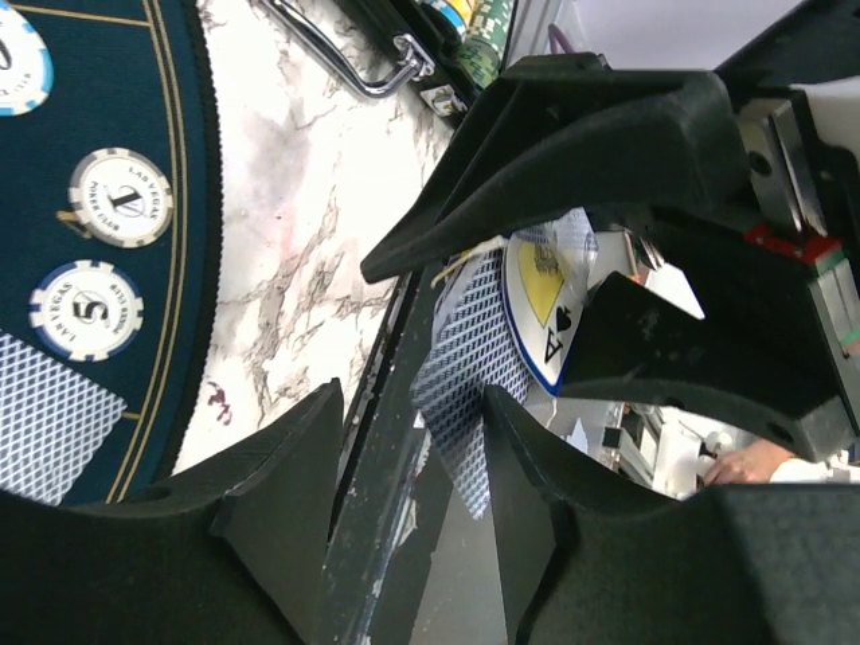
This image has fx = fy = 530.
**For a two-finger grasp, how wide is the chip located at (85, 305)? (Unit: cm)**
3.9 centimetres

